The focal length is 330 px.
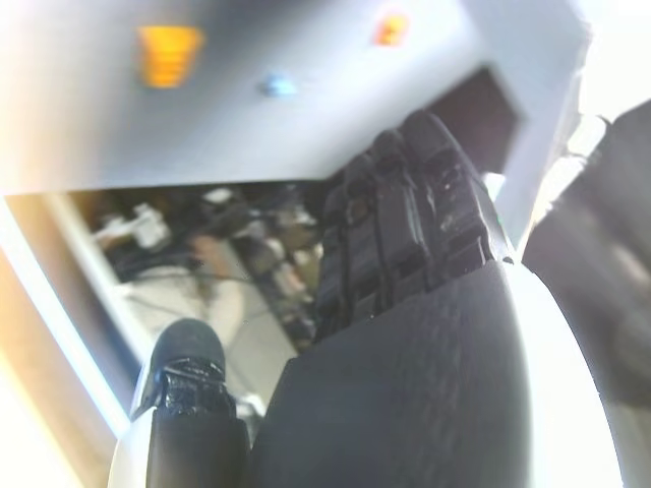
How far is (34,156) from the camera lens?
245mm

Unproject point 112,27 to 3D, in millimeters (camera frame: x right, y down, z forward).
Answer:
(-137, -135, 190)

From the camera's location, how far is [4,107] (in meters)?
0.196

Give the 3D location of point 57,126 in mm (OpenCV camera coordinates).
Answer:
(-207, -95, 234)

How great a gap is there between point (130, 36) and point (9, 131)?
105 millimetres

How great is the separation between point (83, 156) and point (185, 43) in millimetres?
140

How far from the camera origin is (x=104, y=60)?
0.681 feet

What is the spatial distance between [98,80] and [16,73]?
45mm

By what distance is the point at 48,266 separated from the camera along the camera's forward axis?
456mm

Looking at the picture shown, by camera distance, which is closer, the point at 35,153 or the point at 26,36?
the point at 26,36

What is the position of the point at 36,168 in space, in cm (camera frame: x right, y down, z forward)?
(-24.6, -7.2, 25.8)

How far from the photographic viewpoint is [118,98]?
0.796ft

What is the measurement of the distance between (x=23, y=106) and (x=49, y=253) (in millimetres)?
352

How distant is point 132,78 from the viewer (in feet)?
0.767

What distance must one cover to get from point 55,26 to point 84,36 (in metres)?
0.015

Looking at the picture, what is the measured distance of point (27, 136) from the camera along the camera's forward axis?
0.226 m

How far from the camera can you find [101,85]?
0.735ft

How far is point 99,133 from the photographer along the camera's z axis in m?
0.265

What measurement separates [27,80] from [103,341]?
1.307ft
